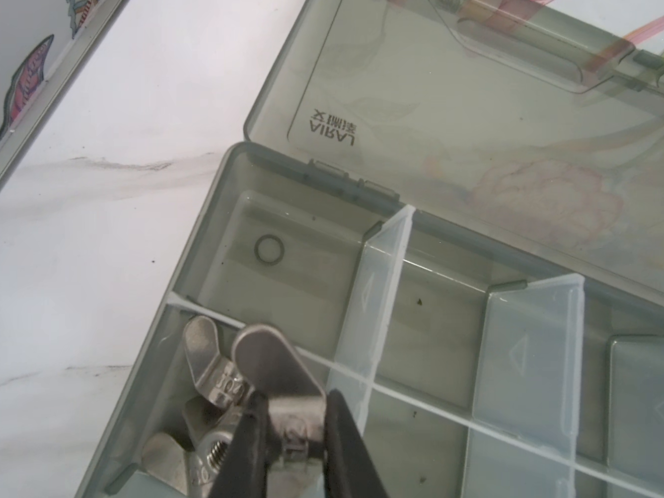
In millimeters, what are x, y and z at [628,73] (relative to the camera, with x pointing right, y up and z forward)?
(221, 125, 267)

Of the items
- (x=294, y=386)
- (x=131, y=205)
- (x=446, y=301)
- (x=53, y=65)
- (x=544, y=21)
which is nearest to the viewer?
(x=294, y=386)

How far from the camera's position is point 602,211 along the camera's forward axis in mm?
224

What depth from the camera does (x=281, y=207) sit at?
0.583 ft

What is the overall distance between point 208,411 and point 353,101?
0.166m

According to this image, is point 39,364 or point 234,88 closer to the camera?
point 39,364

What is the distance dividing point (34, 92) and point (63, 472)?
22.8 centimetres

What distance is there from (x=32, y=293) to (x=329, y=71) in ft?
0.621

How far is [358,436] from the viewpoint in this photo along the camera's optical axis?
0.262 feet

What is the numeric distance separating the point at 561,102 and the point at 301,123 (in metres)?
0.190

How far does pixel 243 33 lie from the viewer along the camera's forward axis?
201 millimetres

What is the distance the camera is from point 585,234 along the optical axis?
21.8 cm

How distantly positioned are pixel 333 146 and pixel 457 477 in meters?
0.161

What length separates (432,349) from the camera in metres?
0.183

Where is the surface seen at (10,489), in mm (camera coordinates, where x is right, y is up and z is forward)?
(-133, -92, 132)

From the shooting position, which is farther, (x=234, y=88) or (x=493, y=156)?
(x=493, y=156)

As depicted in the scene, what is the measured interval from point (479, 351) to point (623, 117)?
19.8 cm

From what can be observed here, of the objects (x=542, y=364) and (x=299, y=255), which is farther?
(x=299, y=255)

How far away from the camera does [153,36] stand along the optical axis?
18.7 centimetres

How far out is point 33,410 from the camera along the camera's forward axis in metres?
0.138

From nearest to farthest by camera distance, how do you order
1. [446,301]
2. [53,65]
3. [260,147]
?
1. [260,147]
2. [446,301]
3. [53,65]

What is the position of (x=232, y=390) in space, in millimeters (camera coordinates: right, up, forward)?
(-42, -54, 139)

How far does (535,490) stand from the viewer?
0.135 m
